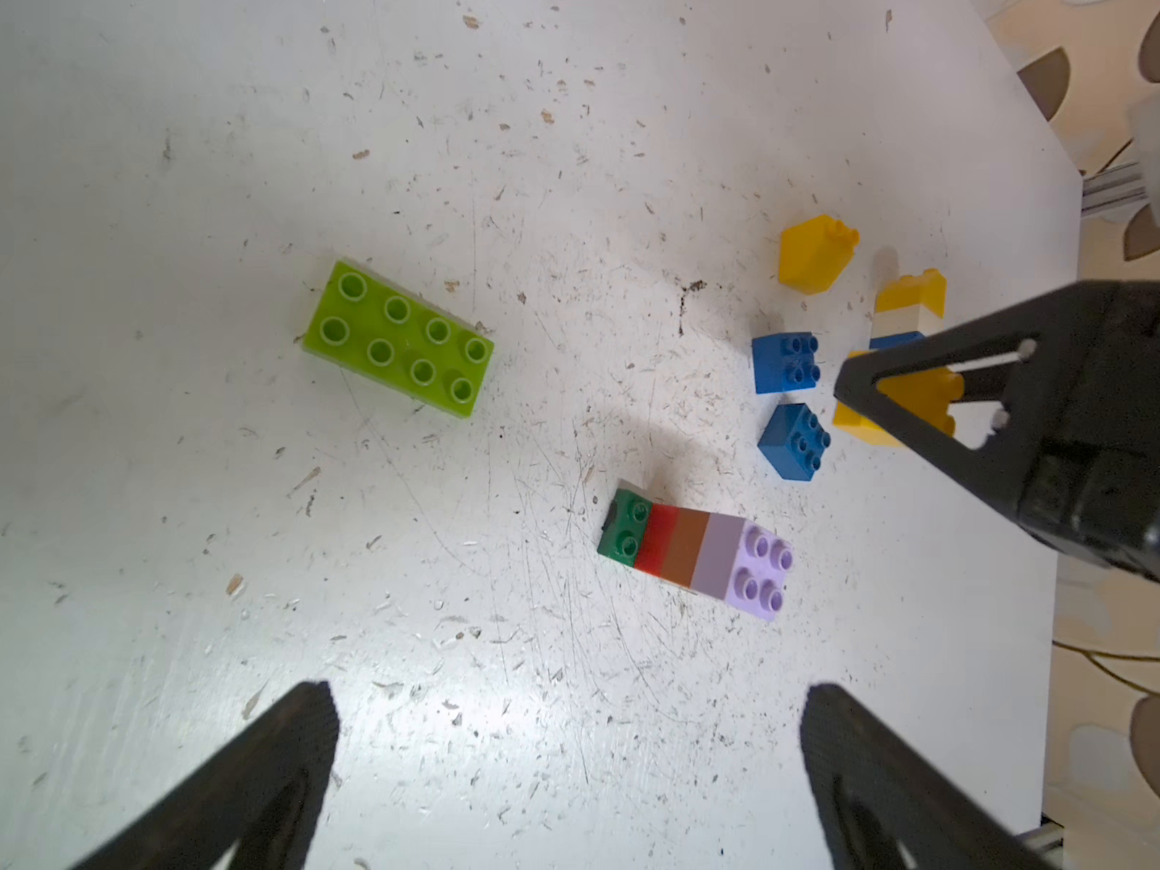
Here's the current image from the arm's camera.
(1) How far away from the viewer does the yellow brick at <820, 243> sit? No need to be exact. Spell it out.
Solution: Two hundred eighty-four millimetres.
(2) Before I do anything, I need to know how wide the yellow brick at <820, 243> is. No need to be exact. Spell it out.
Solution: Forty-two millimetres.
(3) Is the green base brick at <375, 330> more than 70 millimetres wide, edge to edge?
Solution: No.
(4) How far is the yellow brick at <820, 243> to the green base brick at <375, 330>? No need to be exact. Spell it out.
Solution: Two hundred fifty-three millimetres.
